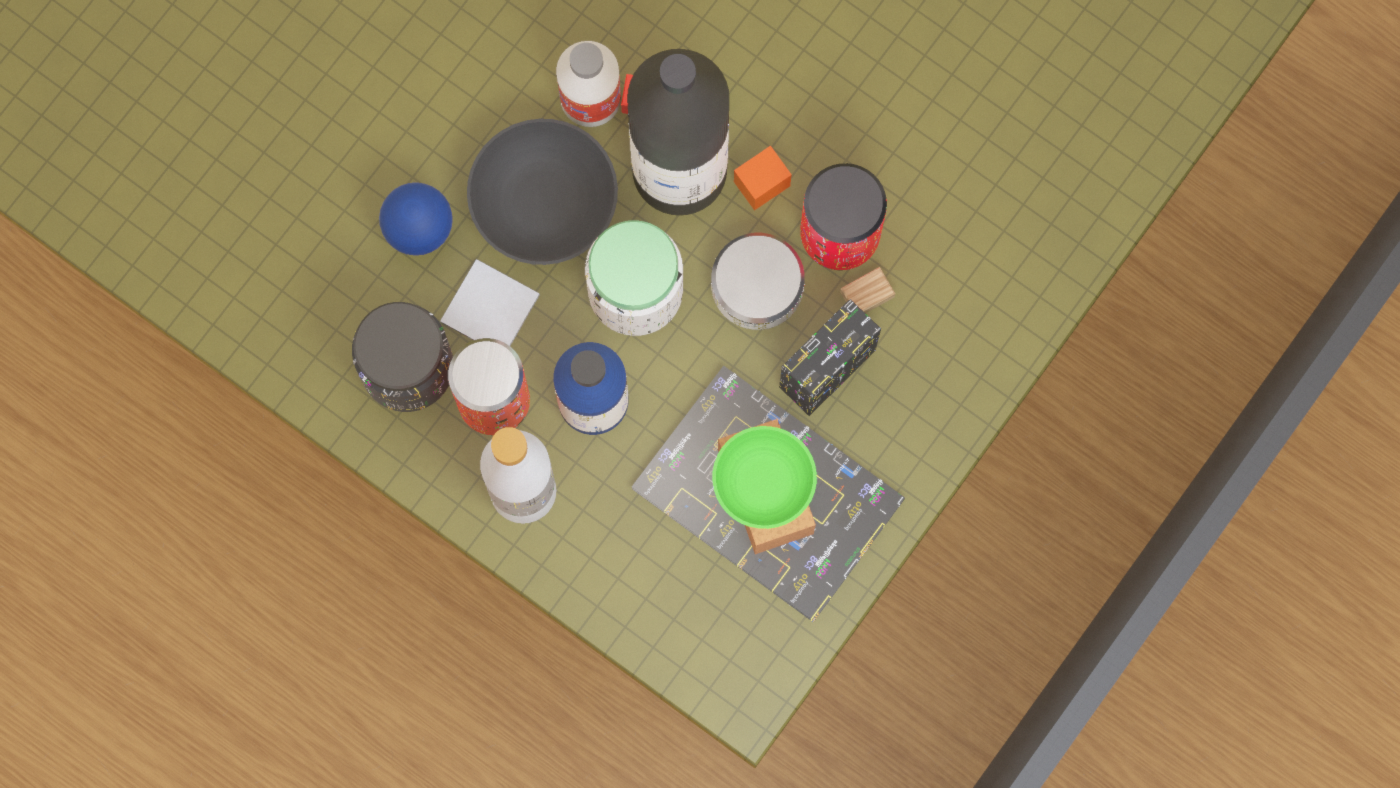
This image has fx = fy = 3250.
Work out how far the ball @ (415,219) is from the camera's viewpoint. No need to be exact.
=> 294cm
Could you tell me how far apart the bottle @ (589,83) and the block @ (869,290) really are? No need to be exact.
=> 32cm
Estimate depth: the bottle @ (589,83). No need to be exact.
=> 292cm
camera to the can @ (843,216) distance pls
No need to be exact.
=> 289cm
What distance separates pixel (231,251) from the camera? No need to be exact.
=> 300cm
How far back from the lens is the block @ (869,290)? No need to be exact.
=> 297cm
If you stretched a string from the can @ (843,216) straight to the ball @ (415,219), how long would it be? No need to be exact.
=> 39cm
